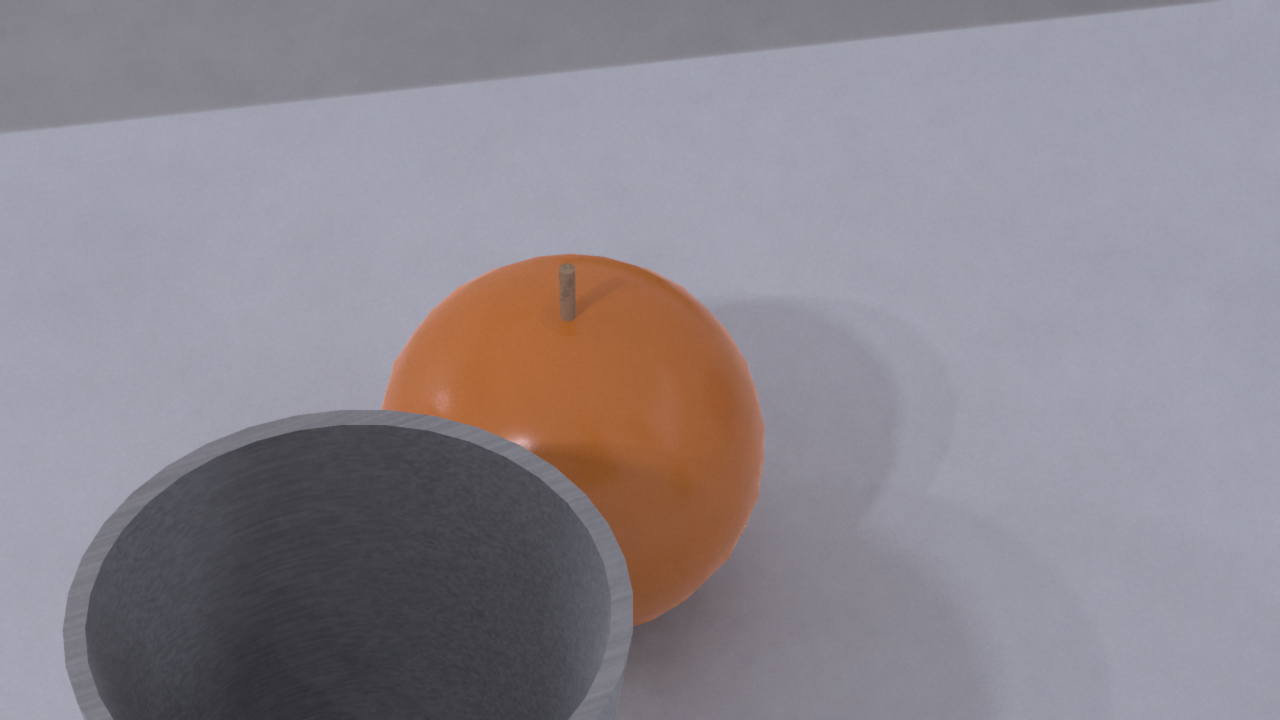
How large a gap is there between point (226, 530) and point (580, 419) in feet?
0.219

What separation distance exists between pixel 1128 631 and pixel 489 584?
12.6 cm

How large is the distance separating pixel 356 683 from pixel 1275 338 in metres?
0.194

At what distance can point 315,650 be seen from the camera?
1.826ft

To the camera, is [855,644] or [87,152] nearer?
[855,644]

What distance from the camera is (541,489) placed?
0.526 meters

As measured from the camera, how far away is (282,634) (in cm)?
55.2

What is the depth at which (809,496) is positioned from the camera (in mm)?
640

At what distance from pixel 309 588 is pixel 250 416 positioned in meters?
0.108

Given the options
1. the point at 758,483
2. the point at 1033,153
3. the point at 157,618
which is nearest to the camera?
the point at 157,618

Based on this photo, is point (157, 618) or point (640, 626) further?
point (640, 626)

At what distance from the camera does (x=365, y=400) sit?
0.656 metres

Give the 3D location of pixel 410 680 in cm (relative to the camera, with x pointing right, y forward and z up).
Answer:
(-3.4, 56.1, -4.8)

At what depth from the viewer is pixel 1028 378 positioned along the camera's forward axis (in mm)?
660

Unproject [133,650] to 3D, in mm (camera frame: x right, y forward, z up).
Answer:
(-71, 527, -41)

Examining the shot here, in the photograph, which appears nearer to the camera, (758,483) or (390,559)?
(390,559)

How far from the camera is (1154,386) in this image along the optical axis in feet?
2.159

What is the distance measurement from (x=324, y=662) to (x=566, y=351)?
0.063m

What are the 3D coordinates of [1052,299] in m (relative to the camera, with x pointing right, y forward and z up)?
(0.074, 0.674, 0.011)

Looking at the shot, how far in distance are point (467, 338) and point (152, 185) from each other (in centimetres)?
12.7

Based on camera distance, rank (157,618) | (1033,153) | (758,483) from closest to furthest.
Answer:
(157,618)
(758,483)
(1033,153)

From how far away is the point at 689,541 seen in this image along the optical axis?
589 millimetres

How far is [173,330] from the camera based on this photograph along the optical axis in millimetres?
669
